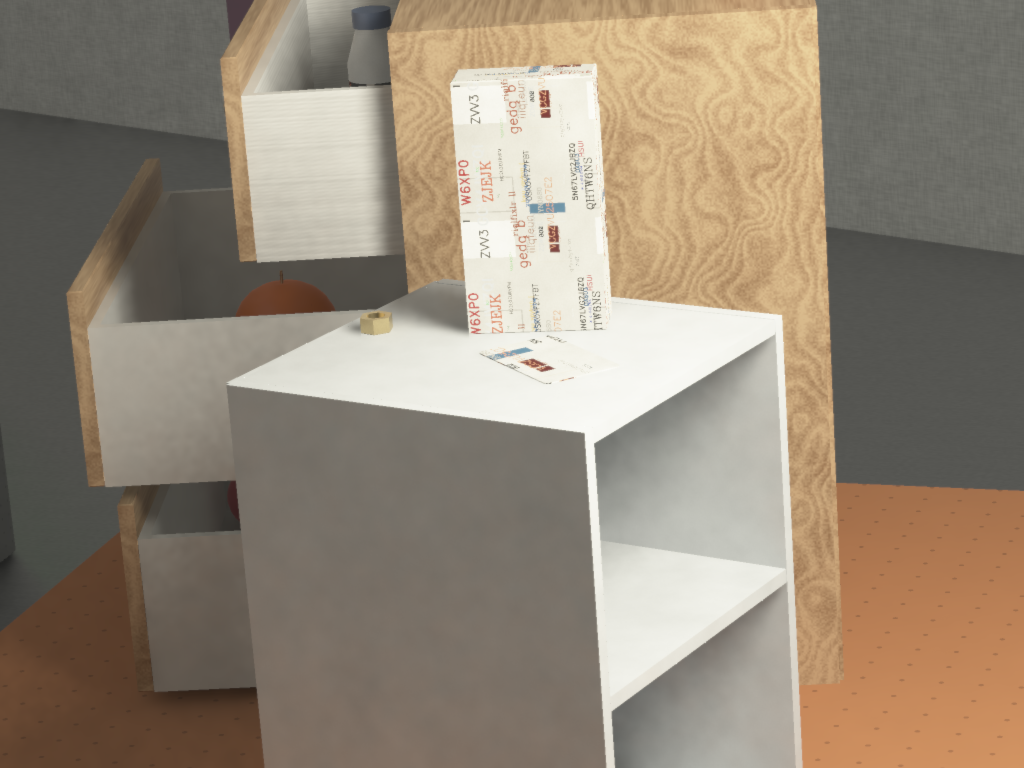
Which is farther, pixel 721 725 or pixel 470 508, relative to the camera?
pixel 721 725

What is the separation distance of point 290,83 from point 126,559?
1.307 ft

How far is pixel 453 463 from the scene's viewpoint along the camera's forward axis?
1.97 m

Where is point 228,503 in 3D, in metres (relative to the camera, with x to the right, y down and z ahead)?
(-0.239, 0.101, 2.765)

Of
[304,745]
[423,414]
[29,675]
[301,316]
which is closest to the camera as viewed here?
[423,414]

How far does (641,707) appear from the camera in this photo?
7.375ft

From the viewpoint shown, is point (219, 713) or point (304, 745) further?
point (219, 713)

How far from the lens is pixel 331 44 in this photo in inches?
106.17

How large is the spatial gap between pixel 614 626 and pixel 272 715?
229mm

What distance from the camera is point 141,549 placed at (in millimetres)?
2427

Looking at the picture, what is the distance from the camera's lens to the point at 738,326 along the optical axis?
209.0 cm

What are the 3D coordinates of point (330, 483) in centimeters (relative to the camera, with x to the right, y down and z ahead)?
(-11.2, 6.1, 202.4)

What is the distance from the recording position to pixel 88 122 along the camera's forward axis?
24.643ft

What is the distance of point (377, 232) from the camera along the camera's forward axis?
2.35 meters

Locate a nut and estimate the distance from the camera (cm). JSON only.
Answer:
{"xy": [376, 322], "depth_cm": 212.5}

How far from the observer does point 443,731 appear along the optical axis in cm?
203.4

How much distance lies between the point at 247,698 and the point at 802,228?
0.55 meters

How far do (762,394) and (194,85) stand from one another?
17.245ft
